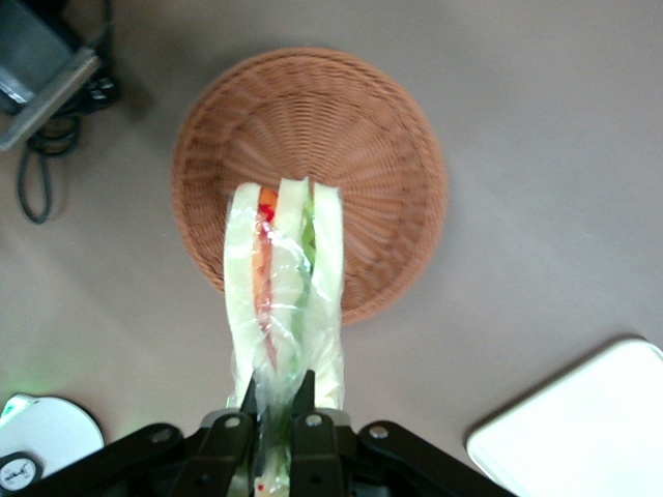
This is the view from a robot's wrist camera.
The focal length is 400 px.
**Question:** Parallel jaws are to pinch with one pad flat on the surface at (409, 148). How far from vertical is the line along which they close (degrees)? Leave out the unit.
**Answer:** 58

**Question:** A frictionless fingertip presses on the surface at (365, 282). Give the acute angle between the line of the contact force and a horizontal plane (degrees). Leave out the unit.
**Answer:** 39

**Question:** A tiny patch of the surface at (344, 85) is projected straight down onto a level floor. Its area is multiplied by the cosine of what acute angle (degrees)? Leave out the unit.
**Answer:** 56

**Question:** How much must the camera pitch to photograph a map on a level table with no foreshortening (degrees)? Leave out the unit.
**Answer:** 18

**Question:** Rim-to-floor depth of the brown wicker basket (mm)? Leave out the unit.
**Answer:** 42

